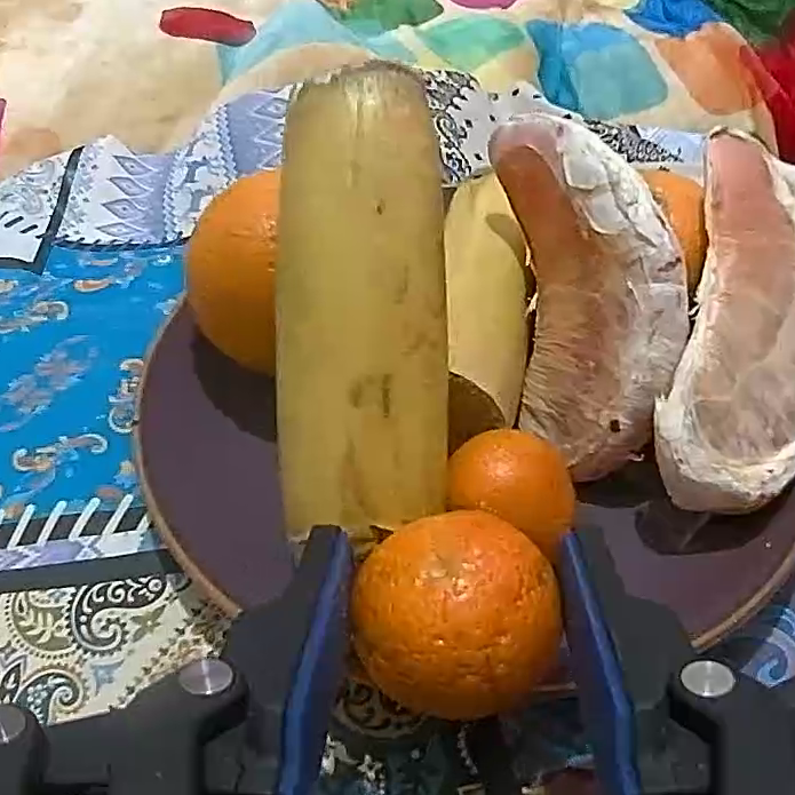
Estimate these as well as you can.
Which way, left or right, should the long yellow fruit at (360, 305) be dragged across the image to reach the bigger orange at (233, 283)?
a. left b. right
a

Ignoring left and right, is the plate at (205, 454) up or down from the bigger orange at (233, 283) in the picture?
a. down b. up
a

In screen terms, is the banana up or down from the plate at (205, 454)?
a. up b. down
a

